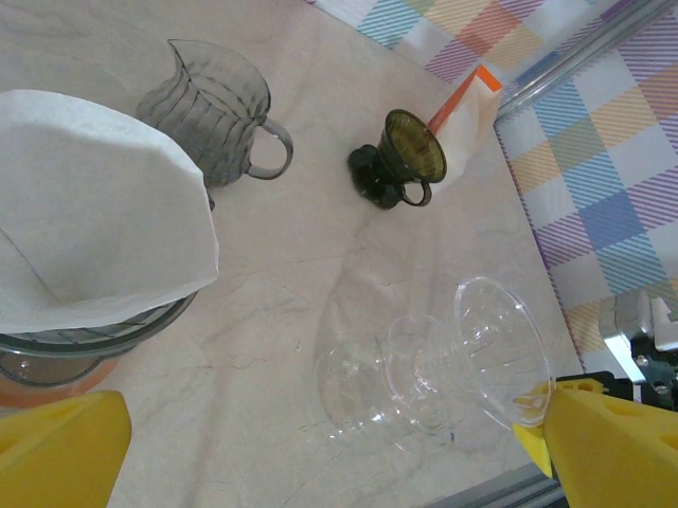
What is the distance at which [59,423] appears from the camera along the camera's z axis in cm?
7.3

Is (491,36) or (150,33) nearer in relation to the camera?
(150,33)

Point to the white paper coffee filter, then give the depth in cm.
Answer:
(101, 217), 18.9 cm

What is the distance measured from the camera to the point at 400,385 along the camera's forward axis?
452 mm

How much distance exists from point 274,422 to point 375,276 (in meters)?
0.212

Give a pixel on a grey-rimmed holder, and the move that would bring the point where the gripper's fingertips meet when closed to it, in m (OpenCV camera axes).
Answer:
(74, 341), offset (-0.092, -0.005, 0.053)

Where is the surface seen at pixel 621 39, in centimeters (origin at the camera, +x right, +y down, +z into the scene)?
(54.8, -41.0, 78.1)

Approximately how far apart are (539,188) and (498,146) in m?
0.126

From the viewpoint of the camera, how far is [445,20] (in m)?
0.724

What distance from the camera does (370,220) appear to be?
531 millimetres

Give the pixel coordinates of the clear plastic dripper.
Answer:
(429, 361)

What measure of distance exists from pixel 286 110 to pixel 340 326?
0.274 m

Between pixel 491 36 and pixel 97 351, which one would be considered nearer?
pixel 97 351

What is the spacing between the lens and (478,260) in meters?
0.655

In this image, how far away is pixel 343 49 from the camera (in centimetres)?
65.6

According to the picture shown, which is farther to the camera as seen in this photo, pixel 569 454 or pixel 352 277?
pixel 352 277

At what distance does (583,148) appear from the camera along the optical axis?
0.822 metres

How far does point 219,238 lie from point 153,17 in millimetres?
262

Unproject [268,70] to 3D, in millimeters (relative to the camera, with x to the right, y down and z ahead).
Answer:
(-81, -235, 525)

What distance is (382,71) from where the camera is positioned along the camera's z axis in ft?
2.321
